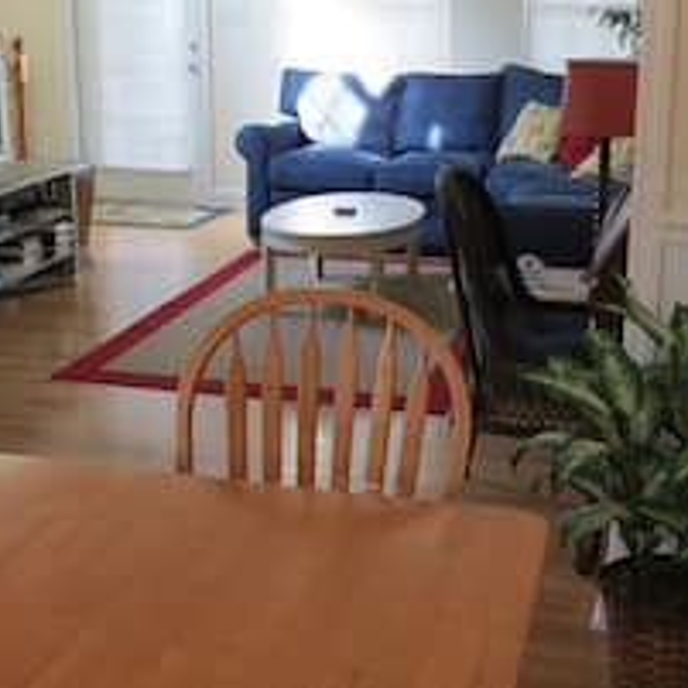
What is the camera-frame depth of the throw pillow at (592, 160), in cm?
605.9
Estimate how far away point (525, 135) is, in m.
6.727
